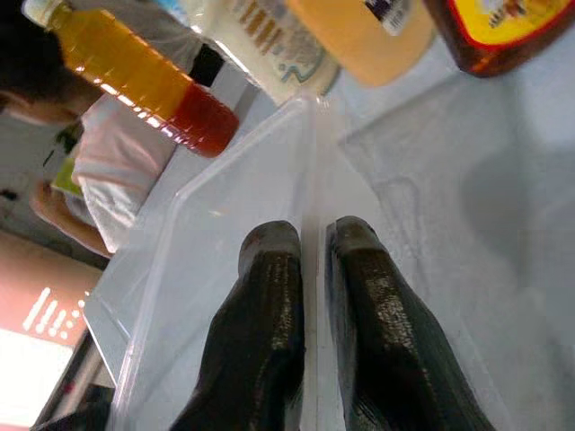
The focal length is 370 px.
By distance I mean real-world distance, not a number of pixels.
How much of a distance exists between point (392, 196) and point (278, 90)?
148 mm

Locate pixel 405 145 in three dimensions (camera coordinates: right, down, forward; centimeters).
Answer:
(6.5, -3.6, 19.7)

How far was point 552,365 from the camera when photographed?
10.5cm

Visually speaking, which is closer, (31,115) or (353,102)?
(353,102)

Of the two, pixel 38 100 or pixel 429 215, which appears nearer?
pixel 429 215

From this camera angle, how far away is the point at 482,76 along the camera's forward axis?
0.570 ft

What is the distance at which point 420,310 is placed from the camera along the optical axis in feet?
0.211

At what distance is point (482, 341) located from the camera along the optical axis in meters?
0.123

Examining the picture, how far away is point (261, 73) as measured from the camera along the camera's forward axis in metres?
0.277

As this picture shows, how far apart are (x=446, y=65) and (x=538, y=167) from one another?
0.092 metres

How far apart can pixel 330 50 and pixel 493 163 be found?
0.396ft

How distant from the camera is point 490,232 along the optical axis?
139 millimetres

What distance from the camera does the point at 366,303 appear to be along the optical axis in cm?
6.3

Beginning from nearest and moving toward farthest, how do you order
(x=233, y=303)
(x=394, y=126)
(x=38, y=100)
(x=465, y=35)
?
1. (x=233, y=303)
2. (x=465, y=35)
3. (x=394, y=126)
4. (x=38, y=100)

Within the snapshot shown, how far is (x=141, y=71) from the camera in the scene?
34.0 centimetres

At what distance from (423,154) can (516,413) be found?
0.388 feet

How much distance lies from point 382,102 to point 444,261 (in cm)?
12.1

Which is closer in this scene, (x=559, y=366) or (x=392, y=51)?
(x=559, y=366)

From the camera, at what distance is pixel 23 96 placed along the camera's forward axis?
0.841m

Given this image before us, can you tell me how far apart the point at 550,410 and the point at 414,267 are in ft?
0.219

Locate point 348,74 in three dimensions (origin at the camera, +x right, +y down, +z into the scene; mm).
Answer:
(48, -106, 279)

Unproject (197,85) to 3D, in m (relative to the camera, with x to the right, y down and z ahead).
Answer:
(-0.096, -0.136, 0.393)

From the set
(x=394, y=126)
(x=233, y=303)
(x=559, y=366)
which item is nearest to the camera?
(x=233, y=303)
